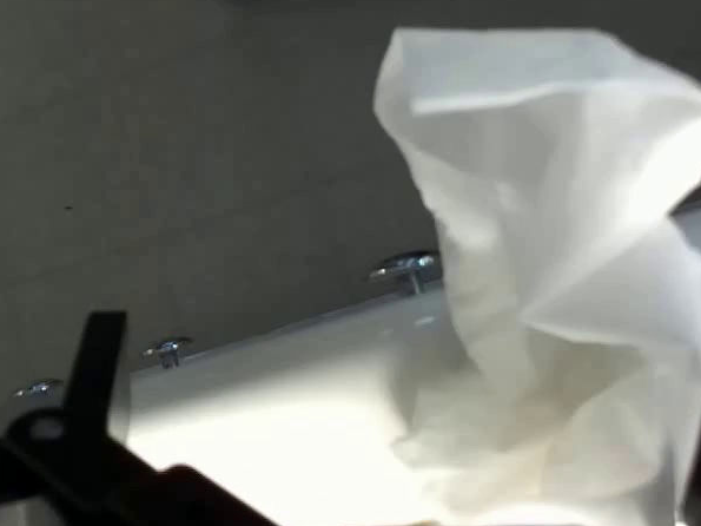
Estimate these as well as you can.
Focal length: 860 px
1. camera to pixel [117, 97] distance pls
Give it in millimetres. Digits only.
1153
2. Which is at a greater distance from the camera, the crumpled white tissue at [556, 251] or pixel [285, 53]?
pixel [285, 53]
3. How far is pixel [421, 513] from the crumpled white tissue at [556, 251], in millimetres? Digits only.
60
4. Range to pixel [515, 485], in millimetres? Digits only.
161
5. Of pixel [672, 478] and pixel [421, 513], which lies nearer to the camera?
pixel [672, 478]
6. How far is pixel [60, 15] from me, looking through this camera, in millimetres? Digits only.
1160
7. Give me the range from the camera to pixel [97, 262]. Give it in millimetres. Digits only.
1145
